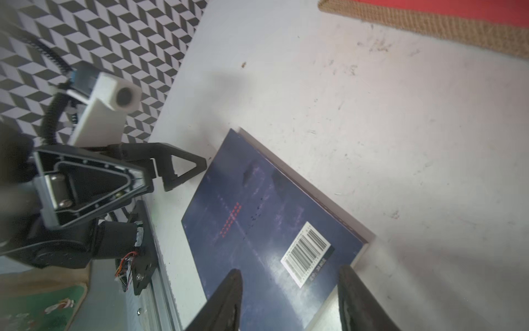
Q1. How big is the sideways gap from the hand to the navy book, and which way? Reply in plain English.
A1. Close to 0.6 in left.

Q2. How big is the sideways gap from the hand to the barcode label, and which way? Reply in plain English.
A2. Close to 0.9 in right.

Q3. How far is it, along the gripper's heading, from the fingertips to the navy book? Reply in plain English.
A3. Estimated 2.9 in.

